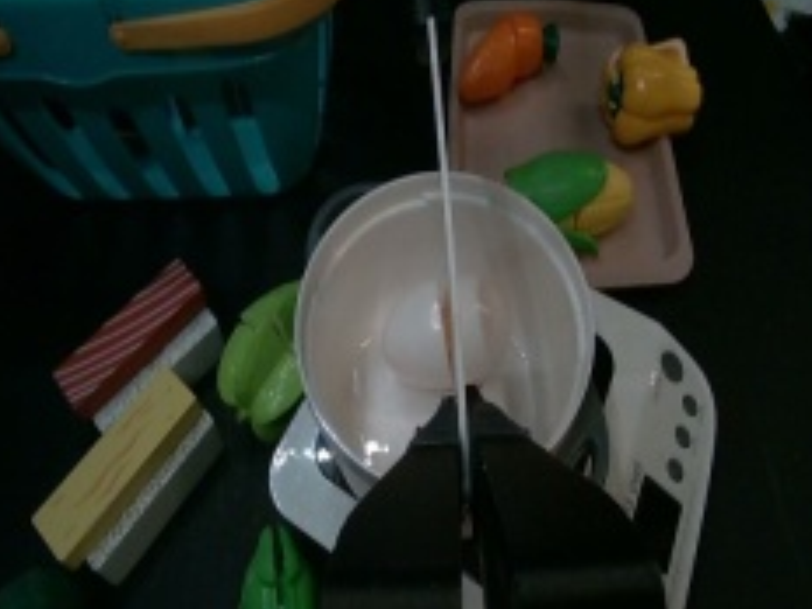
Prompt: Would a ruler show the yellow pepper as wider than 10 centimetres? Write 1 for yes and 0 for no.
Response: 0

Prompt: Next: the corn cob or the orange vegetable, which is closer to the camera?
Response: The corn cob is closest.

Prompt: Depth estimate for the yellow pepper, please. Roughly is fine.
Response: About 34 centimetres from the camera.

